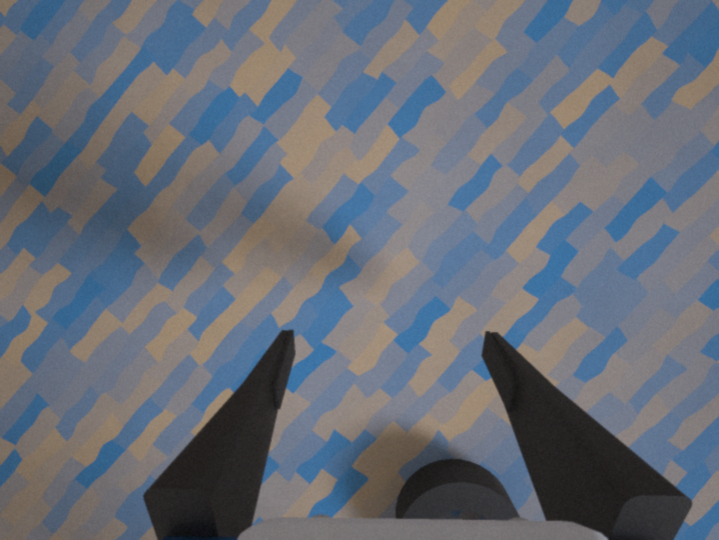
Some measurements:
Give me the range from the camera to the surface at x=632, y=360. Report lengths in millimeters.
Approx. 175 millimeters.

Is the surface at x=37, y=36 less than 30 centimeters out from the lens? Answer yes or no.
Yes.

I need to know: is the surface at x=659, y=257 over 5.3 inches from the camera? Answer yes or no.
Yes.

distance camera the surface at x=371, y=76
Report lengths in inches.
Approx. 7.0 inches.

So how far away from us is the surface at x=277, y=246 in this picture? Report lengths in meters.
Approx. 0.182 meters.

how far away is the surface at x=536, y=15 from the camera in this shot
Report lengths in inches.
Approx. 6.8 inches.

